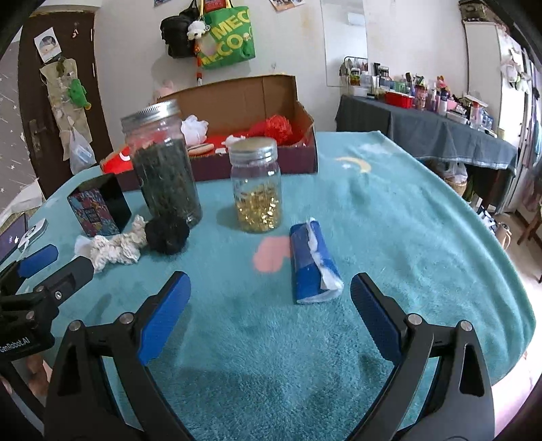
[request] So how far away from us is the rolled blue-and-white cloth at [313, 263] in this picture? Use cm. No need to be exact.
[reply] About 14 centimeters
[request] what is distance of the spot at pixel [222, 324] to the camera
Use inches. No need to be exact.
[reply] About 5 inches
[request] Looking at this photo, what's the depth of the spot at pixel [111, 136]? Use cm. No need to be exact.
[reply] About 132 centimeters
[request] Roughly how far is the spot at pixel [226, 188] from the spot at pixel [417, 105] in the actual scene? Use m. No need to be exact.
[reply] About 1.21 meters
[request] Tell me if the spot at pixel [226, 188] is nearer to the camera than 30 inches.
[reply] Yes
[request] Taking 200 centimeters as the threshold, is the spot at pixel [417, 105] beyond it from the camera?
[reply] No
